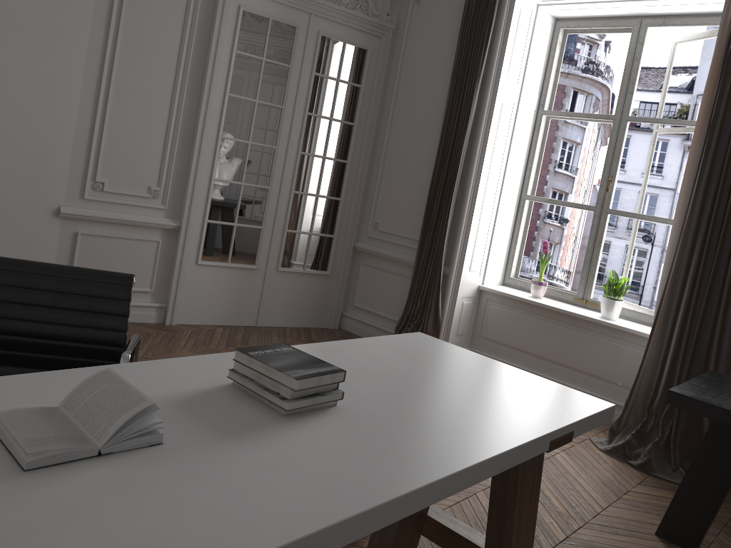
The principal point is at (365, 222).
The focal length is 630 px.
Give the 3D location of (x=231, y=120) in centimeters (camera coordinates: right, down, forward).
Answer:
(-105, -80, 493)

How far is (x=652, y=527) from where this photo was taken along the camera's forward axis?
3.02m

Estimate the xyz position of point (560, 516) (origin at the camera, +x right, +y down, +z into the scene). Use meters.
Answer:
(0.92, 1.38, 2.96)

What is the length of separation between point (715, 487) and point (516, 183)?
3004mm

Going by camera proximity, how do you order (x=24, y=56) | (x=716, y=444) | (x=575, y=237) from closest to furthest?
(x=716, y=444) < (x=24, y=56) < (x=575, y=237)

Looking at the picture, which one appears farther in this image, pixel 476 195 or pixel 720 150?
pixel 476 195

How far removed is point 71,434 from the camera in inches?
50.1

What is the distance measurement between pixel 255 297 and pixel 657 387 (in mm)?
3076

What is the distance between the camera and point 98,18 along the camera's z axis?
4363 millimetres

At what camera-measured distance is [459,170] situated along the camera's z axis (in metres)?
4.96

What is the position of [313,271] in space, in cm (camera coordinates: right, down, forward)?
(-45, 43, 552)

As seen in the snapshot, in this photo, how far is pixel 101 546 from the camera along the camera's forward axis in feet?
3.24

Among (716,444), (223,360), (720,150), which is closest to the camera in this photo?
(223,360)

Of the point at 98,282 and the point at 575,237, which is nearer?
the point at 98,282

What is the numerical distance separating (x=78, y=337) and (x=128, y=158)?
280 cm

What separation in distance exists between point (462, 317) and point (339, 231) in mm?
1318

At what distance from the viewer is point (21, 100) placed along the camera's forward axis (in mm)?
4109

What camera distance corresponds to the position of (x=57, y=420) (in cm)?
132

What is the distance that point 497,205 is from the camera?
525cm

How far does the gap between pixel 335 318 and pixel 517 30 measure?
290cm

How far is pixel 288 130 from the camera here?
5.20 meters

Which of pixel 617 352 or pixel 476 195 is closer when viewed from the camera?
pixel 617 352

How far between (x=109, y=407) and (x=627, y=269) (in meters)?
4.82
